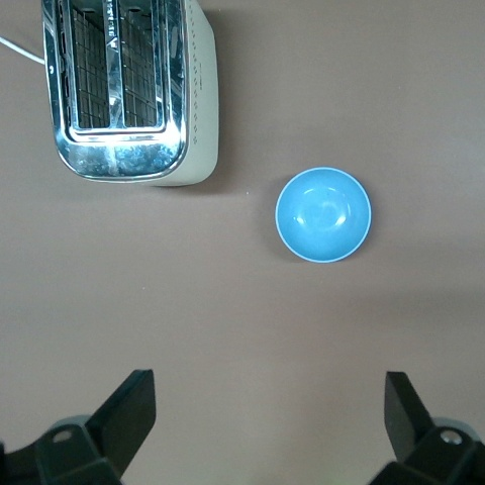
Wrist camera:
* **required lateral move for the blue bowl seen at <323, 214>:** Right
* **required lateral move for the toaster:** Left
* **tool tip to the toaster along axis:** 29.8 centimeters
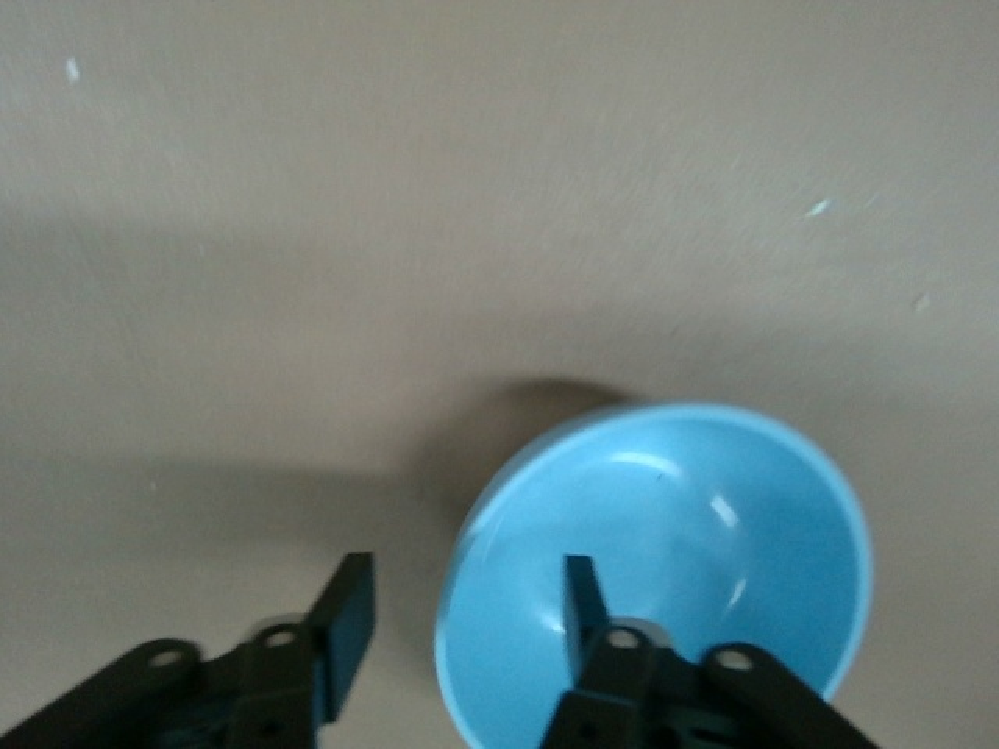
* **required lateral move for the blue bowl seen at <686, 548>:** Right
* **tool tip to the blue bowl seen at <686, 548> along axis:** 4.8 centimeters
